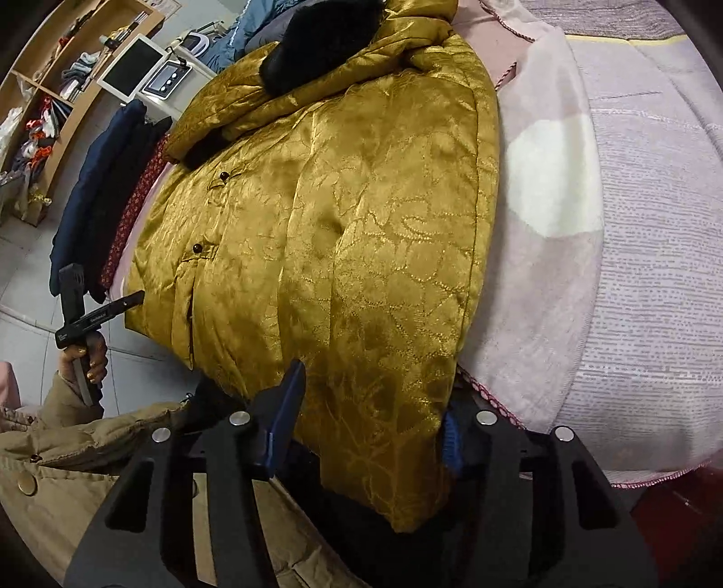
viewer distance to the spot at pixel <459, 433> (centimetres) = 7.1
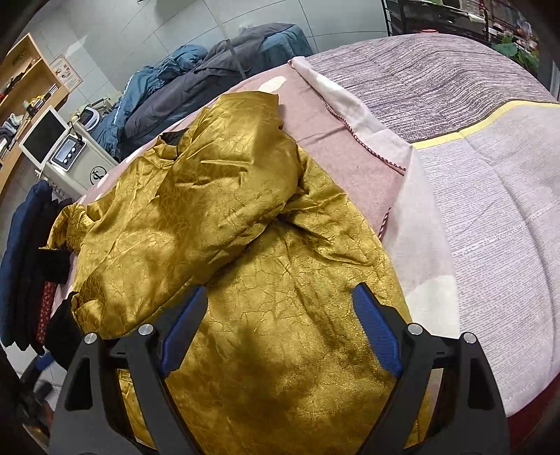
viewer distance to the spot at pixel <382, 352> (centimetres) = 6.9
